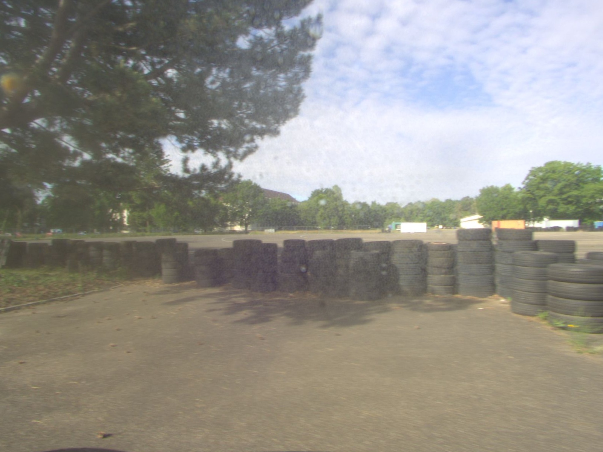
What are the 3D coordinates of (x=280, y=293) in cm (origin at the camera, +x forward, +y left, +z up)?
(837, 48, -147)

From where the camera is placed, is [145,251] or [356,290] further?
[145,251]

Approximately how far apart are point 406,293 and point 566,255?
2.87 metres

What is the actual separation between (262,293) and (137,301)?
264cm

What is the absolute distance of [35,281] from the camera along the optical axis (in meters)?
8.29

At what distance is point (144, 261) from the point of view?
11.1 metres

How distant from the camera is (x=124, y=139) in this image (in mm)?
5767

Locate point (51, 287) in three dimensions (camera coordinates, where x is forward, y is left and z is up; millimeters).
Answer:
(8075, 5587, -1315)

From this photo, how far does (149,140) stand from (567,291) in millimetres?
6647

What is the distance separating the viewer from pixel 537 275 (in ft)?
18.5

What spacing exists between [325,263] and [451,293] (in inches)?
103

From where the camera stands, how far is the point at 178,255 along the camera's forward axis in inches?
395

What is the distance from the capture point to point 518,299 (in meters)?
5.89

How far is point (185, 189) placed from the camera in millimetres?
11894

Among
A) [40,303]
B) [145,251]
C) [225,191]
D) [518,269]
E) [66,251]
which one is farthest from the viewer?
[66,251]

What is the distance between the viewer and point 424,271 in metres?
7.66

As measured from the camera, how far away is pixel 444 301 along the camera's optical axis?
7.08 meters

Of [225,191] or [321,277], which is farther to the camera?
[225,191]

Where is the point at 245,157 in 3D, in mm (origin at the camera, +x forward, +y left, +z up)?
(11884, 1797, 2112)

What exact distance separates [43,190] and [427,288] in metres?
9.78

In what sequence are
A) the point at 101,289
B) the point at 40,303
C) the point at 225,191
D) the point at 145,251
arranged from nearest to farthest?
the point at 40,303
the point at 101,289
the point at 145,251
the point at 225,191

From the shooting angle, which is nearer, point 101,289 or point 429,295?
point 429,295

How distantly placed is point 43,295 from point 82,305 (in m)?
1.30
